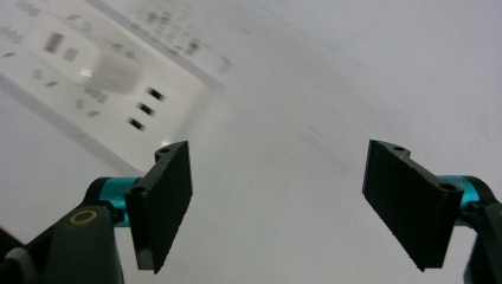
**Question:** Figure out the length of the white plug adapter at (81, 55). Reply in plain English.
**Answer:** The overall length of the white plug adapter at (81, 55) works out to 9 centimeters.

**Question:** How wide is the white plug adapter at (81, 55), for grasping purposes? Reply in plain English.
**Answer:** The white plug adapter at (81, 55) is roughly 4 centimeters across.

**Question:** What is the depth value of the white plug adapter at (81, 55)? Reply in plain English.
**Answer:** The camera depth at the white plug adapter at (81, 55) is 20 centimeters.

